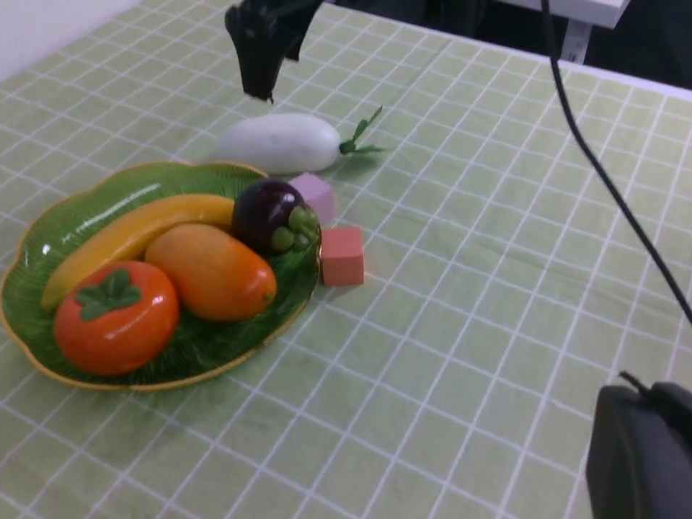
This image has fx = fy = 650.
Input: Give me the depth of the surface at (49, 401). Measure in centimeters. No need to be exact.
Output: 48 cm
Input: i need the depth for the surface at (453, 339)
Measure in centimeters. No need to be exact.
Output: 51 cm
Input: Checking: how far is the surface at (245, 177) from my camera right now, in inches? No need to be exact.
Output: 24 in
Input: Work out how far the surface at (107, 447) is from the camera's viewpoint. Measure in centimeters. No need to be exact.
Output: 46 cm
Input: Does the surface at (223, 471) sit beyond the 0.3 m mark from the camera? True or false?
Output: true
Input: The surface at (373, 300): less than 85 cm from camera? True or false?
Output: true
